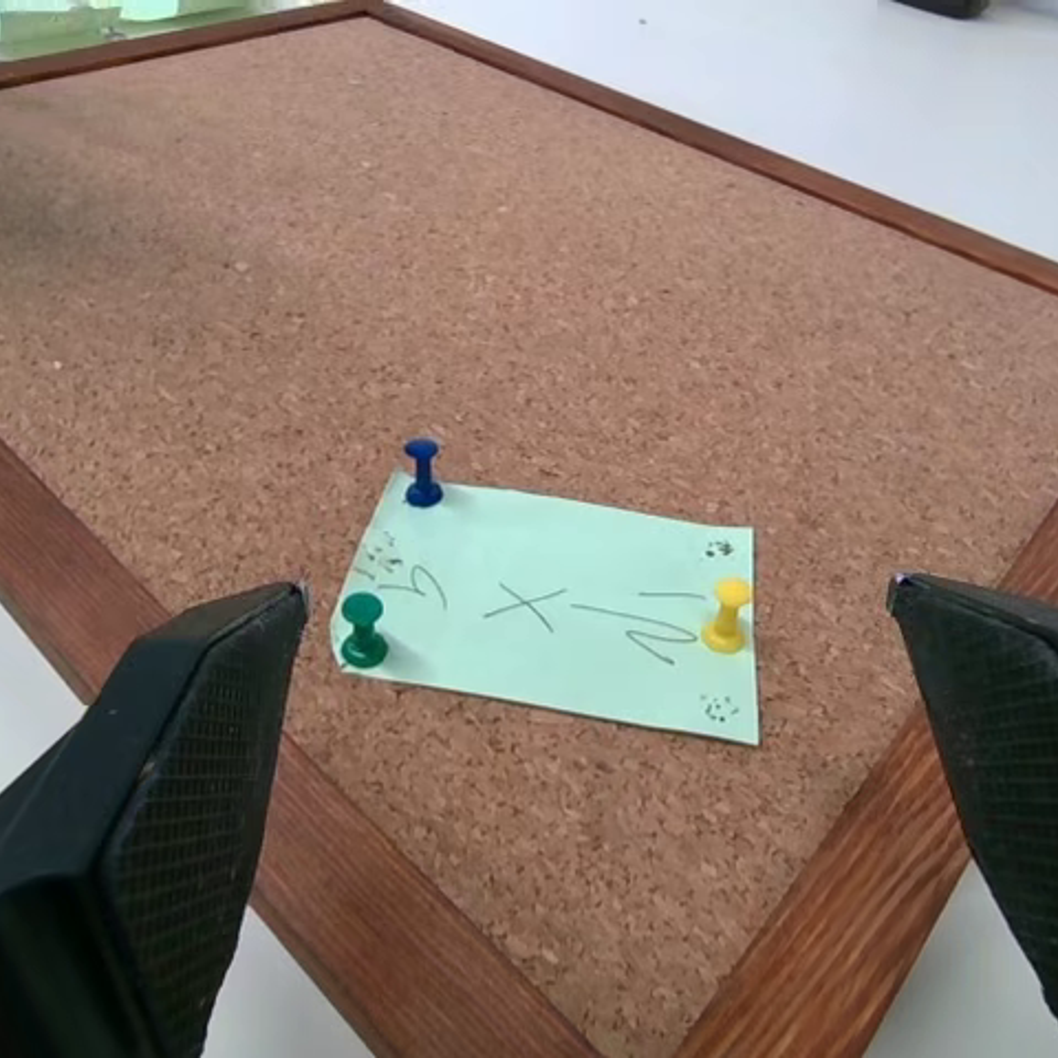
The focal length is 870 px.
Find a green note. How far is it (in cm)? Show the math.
Position in the image: (558, 605)
Endpoints: (349, 570), (755, 637)
Size in the image = √((755 − 349)² + (637 − 570)²) = 411 px
Actual size ≈ 7.6 cm
Distance = focal length × actual size / size in the image = 870 × 7.6 / 411 = 16.1 cm
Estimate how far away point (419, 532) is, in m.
0.170
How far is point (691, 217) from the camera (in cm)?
28.1
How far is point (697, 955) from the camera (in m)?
0.119
